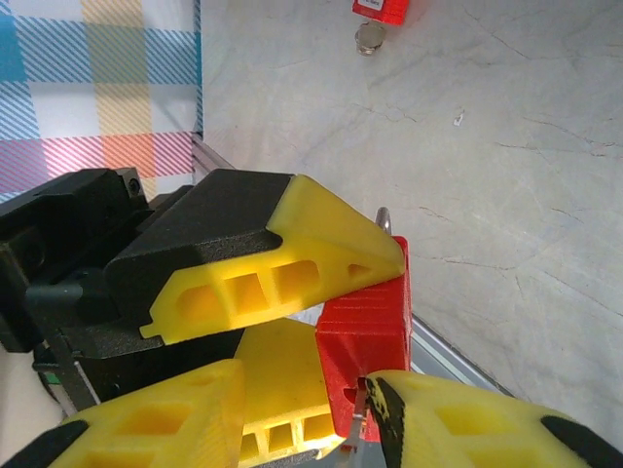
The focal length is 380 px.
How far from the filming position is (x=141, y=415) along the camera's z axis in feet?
0.230

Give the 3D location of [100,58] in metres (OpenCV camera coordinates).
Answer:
(-0.332, -0.285, 0.610)

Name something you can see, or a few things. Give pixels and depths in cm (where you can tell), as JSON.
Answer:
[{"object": "red tag", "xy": [382, 11]}, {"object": "padlock", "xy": [365, 336], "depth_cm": 8.5}, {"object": "thin silver shackle", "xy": [386, 219]}]

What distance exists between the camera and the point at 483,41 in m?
0.235

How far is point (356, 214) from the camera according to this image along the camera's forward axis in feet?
0.358

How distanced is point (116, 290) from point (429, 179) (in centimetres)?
25.1

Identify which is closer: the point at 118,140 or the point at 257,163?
the point at 257,163

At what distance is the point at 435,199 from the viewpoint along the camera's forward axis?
0.944 ft

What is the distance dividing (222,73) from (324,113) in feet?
0.877

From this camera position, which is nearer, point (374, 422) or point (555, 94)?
point (374, 422)

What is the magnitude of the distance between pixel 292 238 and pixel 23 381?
0.274 ft

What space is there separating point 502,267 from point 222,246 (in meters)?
0.224

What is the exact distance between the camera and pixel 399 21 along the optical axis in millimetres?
279

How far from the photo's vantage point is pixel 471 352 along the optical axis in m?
0.286

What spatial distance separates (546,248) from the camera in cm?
22.6

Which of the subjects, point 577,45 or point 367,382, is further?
point 577,45

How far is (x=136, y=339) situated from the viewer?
0.295 ft

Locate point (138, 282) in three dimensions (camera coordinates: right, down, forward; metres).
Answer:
(-0.037, 0.010, 0.084)
